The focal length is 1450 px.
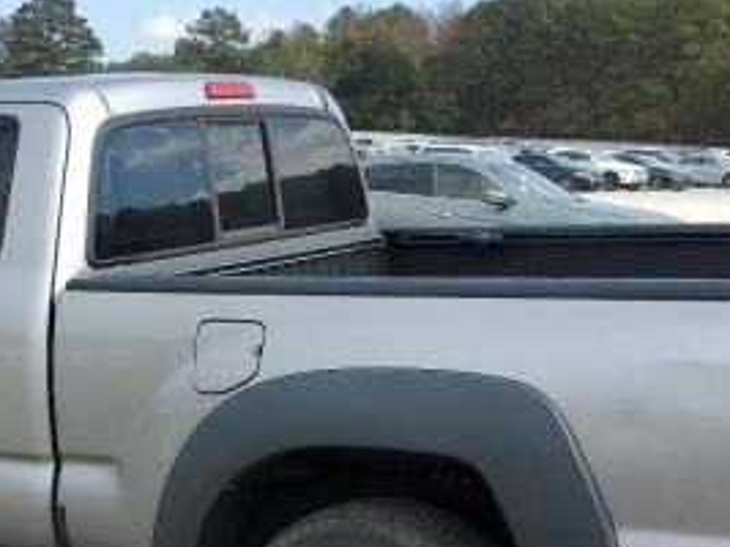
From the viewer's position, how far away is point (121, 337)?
3.69 metres

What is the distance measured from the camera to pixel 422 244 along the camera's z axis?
18.3 ft

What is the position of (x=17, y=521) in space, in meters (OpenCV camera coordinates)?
(-0.96, 0.68, 3.93)

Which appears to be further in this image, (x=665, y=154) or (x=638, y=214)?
(x=665, y=154)

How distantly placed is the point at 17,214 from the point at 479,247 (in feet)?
6.71

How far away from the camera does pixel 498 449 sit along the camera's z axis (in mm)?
3159

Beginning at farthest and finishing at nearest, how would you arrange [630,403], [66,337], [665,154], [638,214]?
1. [665,154]
2. [638,214]
3. [66,337]
4. [630,403]

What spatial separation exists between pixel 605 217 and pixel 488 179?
4.41 feet

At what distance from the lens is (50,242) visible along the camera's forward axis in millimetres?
3910

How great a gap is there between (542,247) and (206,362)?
216 centimetres

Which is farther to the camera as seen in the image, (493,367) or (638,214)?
(638,214)

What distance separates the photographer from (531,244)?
214 inches

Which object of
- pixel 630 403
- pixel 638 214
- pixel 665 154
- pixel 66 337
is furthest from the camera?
pixel 665 154

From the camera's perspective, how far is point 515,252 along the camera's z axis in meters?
5.47

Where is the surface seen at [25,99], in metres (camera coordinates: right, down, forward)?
(-0.97, -0.49, 4.13)

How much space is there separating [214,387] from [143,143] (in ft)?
3.35

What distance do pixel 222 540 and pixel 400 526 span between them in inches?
23.5

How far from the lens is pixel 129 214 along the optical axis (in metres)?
4.16

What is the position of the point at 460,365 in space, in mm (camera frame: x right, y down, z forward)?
(212, 205, 3234)

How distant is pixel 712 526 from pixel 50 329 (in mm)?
1797

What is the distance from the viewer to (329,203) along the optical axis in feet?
17.0

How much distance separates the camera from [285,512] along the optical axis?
12.5 ft

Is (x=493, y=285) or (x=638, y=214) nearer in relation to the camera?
(x=493, y=285)
